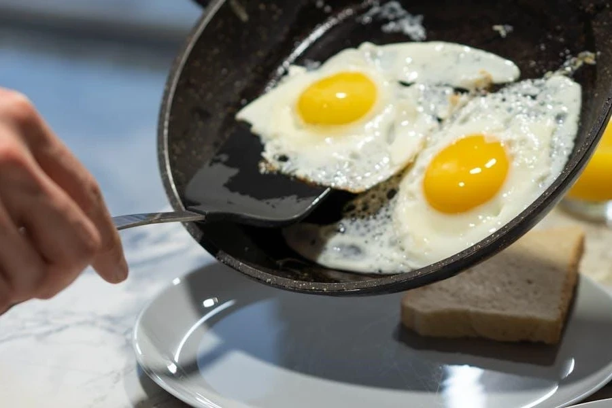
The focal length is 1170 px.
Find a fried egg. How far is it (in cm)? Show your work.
Location: (455, 183)
Edge pixels: (322, 264), (579, 101)
Size in the image = √((579 - 322)² + (264 - 101)²) = 304 px
Real size ≈ 14.9 cm
Depth = focal length · real size / size in the image = 1170 · 14.9 / 304 = 57.3 cm
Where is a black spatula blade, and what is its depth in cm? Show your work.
Location: (249, 188)
Edge pixels: (196, 173), (317, 204)
Size in the image = √((317 - 196)² + (204 - 173)²) = 125 px
Real size ≈ 6.2 cm
Depth = focal length · real size / size in the image = 1170 · 6.2 / 125 = 58.0 cm
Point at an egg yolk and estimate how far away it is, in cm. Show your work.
Location: (466, 174)
Edge pixels: (427, 201), (503, 147)
Size in the image = √((503 - 427)² + (201 - 147)²) = 93 px
Real size ≈ 4.5 cm
Depth = focal length · real size / size in the image = 1170 · 4.5 / 93 = 56.6 cm
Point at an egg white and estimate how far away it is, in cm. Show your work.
Location: (383, 123)
Edge pixels: (262, 154), (505, 60)
Size in the image = √((505 - 262)² + (154 - 60)²) = 261 px
Real size ≈ 13.8 cm
Depth = focal length · real size / size in the image = 1170 · 13.8 / 261 = 61.9 cm
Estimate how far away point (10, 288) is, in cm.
43.1
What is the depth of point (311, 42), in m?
0.687
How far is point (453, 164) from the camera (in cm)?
57.7
